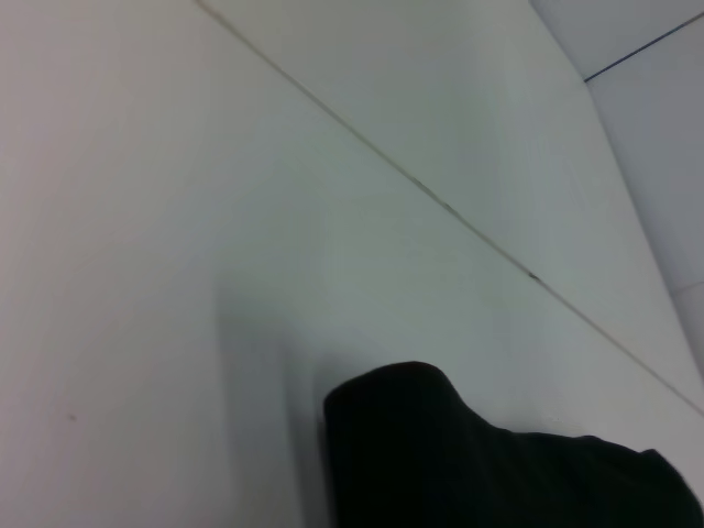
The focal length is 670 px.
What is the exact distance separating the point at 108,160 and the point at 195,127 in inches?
1.77

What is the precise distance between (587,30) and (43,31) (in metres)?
0.879

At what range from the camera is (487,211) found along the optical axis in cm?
43.7

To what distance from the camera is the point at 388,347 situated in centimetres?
27.2

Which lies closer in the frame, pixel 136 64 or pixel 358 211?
pixel 136 64

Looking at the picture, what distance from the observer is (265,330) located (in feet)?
0.709

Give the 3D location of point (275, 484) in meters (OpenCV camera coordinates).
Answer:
(-0.020, 0.062, 0.191)

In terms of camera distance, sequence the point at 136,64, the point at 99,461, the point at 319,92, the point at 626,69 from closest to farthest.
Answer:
the point at 99,461, the point at 136,64, the point at 319,92, the point at 626,69

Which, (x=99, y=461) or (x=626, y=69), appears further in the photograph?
(x=626, y=69)

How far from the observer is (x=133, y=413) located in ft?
0.544

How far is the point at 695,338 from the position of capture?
778 millimetres

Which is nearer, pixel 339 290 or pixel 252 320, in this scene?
pixel 252 320

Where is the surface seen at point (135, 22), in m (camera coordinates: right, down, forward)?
(-0.071, -0.084, 0.231)

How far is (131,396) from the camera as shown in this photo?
0.167 meters

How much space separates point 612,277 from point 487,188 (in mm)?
235

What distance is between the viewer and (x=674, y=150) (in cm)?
86.5

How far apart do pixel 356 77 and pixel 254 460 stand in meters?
0.233

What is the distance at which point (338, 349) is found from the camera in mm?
244

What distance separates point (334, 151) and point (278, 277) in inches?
3.71

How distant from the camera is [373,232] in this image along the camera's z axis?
0.303 meters

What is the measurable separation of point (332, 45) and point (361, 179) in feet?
0.278

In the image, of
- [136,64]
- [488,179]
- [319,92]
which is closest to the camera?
[136,64]

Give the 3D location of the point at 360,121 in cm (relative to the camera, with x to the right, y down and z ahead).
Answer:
(0.8, -7.5, 34.1)
